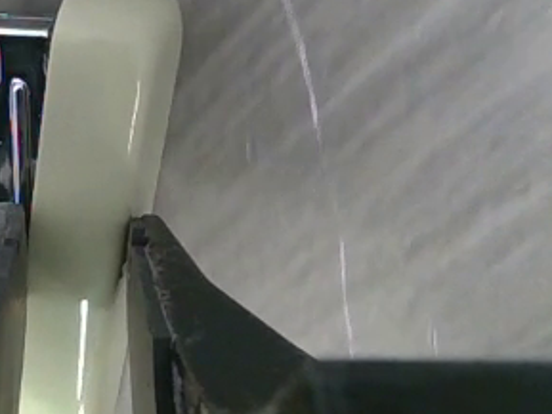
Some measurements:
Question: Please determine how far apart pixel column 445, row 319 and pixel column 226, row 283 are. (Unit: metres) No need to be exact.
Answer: Close to 0.04m.

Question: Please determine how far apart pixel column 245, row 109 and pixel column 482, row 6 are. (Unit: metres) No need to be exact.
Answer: Close to 0.04m.

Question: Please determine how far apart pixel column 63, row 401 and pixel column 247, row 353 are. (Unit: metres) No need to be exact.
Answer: Close to 0.08m.

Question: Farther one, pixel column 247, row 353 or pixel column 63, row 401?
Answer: I think pixel column 63, row 401.

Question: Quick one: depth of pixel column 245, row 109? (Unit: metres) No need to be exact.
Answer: Looks like 0.15m.

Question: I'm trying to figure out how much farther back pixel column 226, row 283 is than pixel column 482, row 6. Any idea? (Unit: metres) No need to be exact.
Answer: Something like 0.03m.

